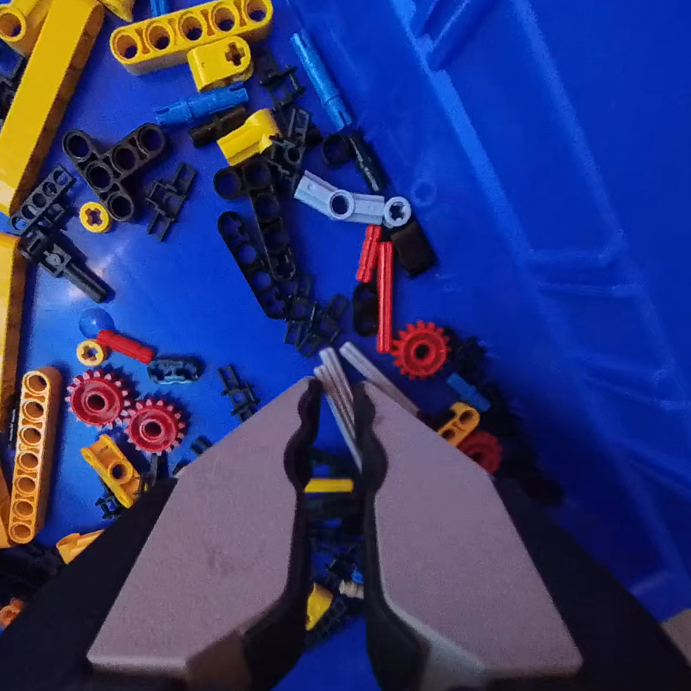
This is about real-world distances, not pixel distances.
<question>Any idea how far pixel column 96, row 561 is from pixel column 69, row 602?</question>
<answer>About 0.8 centimeters</answer>
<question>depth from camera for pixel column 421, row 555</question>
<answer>About 7.5 centimeters</answer>
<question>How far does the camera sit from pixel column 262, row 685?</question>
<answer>About 6.6 centimeters</answer>
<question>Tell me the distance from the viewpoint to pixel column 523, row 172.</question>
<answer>About 9.3 centimeters</answer>
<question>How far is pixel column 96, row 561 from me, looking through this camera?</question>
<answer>About 7.2 centimeters</answer>
